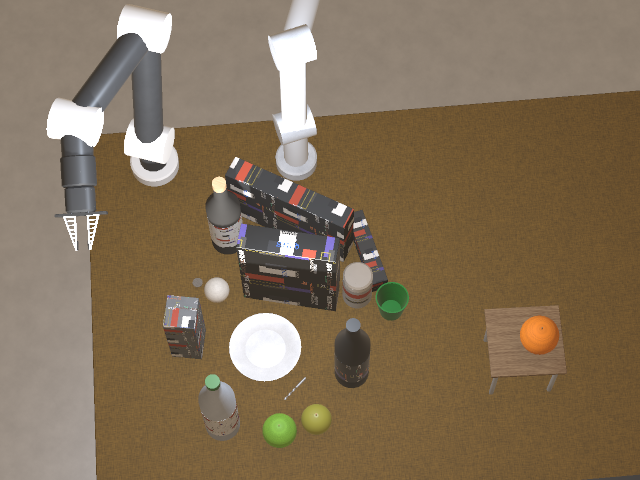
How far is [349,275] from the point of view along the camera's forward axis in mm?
3276

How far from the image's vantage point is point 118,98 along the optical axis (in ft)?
14.04

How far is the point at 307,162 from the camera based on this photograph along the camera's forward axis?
3483mm

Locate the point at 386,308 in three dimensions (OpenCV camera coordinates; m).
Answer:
(0.150, 0.154, 3.370)

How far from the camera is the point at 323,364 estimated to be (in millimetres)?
3324

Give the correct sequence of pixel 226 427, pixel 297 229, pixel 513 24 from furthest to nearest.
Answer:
pixel 513 24
pixel 297 229
pixel 226 427

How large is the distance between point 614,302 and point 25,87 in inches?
73.22

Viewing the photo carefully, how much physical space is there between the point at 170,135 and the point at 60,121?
1.301 feet

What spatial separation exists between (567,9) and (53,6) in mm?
1509

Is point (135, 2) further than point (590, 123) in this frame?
Yes

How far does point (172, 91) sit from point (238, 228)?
1.06 metres

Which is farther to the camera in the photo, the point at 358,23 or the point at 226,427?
the point at 358,23

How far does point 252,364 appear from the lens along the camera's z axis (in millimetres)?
3320

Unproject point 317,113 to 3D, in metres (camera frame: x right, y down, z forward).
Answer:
(-0.007, -0.359, 4.254)

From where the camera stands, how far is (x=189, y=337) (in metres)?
3.20

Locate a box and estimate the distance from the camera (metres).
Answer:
(368,250), 3.380 metres

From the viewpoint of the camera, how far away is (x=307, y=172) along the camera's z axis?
3.48m

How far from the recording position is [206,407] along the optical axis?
10.091ft
